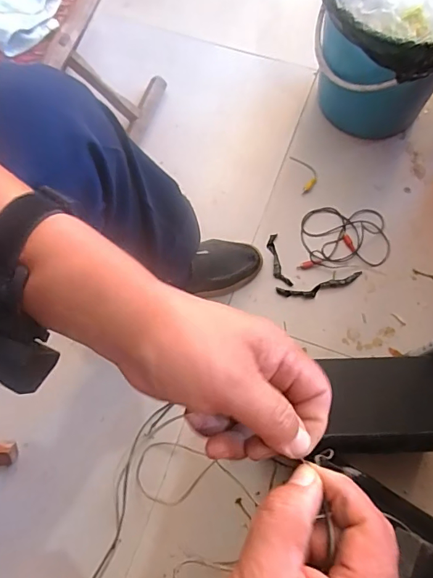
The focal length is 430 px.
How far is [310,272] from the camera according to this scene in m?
0.78

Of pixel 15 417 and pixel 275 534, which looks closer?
pixel 275 534

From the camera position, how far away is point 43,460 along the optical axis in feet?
2.31

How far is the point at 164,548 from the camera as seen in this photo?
0.64m

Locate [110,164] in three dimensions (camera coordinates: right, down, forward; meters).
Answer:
(-0.087, -0.103, 0.366)

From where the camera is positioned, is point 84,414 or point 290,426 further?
point 84,414

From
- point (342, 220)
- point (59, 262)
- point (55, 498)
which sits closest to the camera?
point (59, 262)

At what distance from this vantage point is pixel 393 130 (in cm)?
85.0

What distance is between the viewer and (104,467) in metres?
0.70

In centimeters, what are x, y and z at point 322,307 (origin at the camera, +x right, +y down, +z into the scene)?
(18.8, 3.3, 76.2)

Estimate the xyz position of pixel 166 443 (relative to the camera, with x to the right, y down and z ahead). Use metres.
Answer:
(-0.081, 0.253, 0.709)

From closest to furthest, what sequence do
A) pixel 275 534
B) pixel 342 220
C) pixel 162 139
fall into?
pixel 275 534 → pixel 342 220 → pixel 162 139

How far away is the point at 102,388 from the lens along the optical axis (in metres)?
0.73

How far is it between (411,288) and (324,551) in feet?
2.11

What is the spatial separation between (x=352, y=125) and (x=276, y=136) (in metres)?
0.15

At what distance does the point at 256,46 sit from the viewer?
42.76 inches

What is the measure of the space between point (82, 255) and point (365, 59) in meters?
0.64

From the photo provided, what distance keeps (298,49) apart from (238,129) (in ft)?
1.16

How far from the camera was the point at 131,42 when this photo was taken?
1.01 m

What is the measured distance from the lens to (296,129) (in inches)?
34.68

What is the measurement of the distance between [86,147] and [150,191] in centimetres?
14.2

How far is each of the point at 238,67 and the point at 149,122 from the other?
24.9 cm

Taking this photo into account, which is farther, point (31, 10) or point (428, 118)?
point (428, 118)
